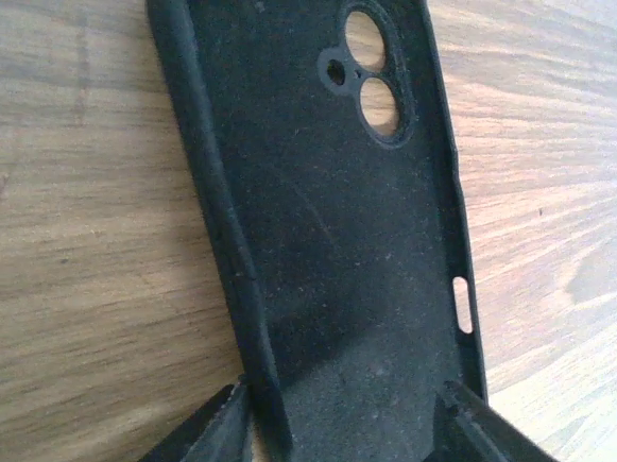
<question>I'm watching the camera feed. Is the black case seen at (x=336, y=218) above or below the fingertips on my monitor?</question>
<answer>above</answer>
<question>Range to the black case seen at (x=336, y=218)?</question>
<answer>roughly 106 mm</answer>
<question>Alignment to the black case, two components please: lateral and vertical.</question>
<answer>left by 1 mm; up by 36 mm</answer>
